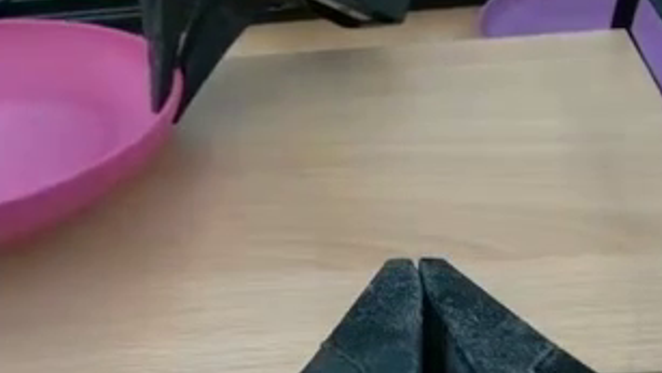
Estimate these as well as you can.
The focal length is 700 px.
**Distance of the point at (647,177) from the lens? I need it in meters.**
I'd say 0.275 m.

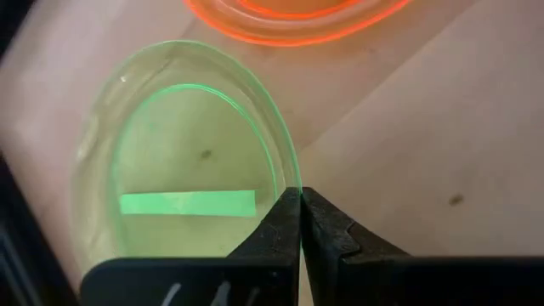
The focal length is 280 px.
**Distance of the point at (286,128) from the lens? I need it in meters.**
I'd say 0.139 m.

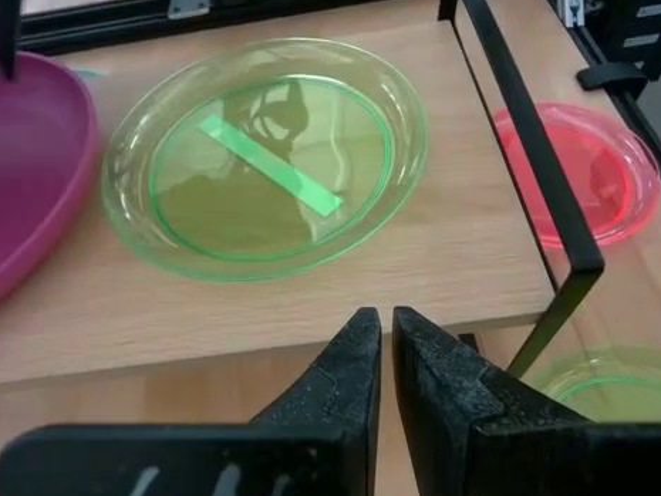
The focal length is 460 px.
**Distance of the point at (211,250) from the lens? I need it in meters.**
I'd say 0.212 m.

